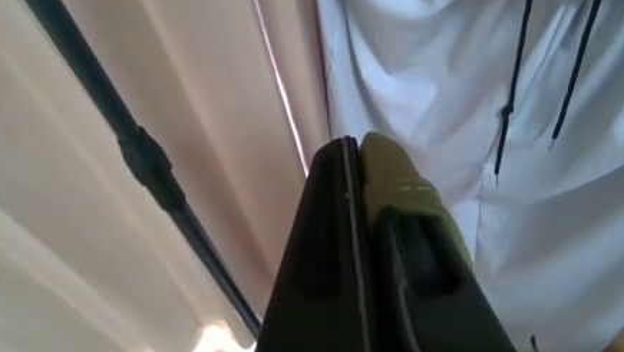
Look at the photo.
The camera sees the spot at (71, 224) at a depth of 61.4 centimeters.
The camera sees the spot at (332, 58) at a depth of 47.8 centimeters.
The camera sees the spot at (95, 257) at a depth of 67.8 centimeters.
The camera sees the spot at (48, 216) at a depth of 59.0 centimeters.
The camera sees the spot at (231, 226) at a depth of 74.9 centimeters.
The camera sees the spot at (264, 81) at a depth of 51.9 centimeters.
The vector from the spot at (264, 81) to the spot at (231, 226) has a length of 30.5 centimeters.
